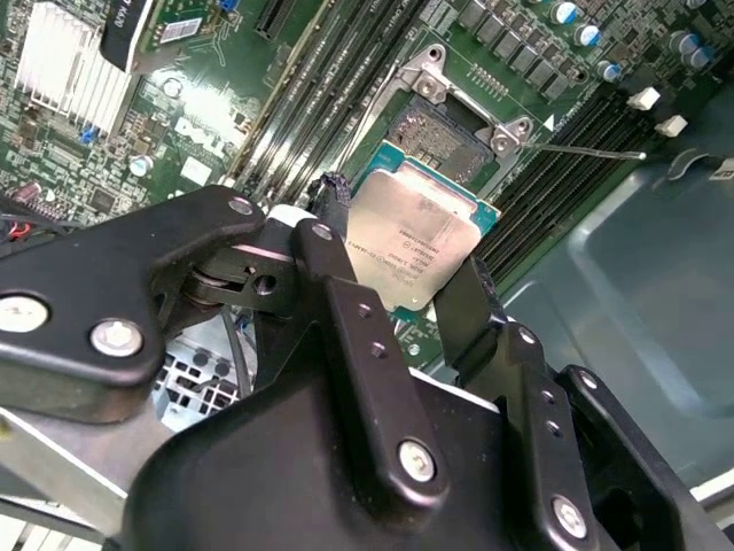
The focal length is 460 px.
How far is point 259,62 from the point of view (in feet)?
0.687

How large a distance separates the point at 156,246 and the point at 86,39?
6.84 inches

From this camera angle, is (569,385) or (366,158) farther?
(366,158)

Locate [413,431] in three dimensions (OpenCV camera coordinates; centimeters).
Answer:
(0.7, 2.4, 6.8)

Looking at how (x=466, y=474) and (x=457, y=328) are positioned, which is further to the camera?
(x=457, y=328)

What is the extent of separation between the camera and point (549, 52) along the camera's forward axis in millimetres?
205

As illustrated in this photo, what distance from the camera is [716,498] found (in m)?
0.133

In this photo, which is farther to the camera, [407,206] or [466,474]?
[407,206]

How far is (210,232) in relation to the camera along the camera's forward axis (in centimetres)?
9.3

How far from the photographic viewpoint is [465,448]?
81 mm

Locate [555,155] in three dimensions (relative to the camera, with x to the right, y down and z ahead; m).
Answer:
(0.096, -0.059, 0.229)

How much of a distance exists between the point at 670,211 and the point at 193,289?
211mm

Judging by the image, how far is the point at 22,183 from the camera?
0.243 m

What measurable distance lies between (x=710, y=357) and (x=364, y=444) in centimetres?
15.3

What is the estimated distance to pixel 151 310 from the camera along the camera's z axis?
0.228ft

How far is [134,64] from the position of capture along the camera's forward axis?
0.494 feet

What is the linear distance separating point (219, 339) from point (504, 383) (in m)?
0.255

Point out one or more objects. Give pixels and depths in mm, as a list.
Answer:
- green motherboard (194, 125): 226 mm
- cpu (419, 235): 148 mm
- open socket (442, 125): 222 mm
